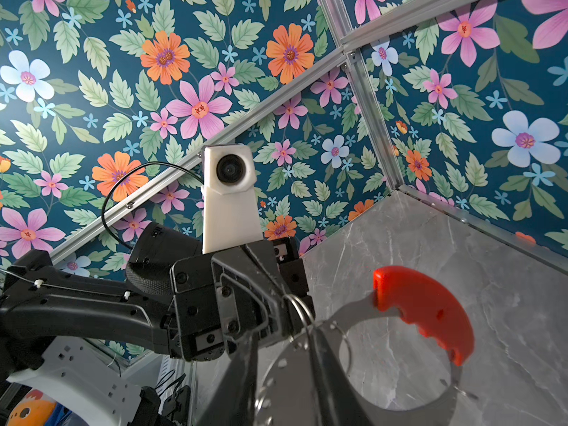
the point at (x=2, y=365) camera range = 11.1 in
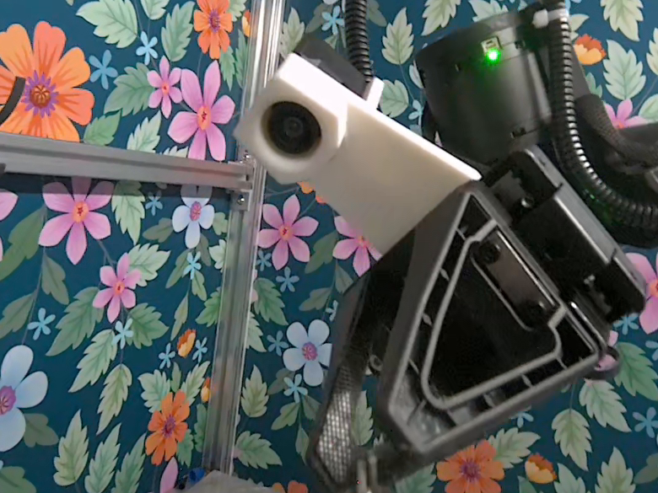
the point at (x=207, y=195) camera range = 30.9 in
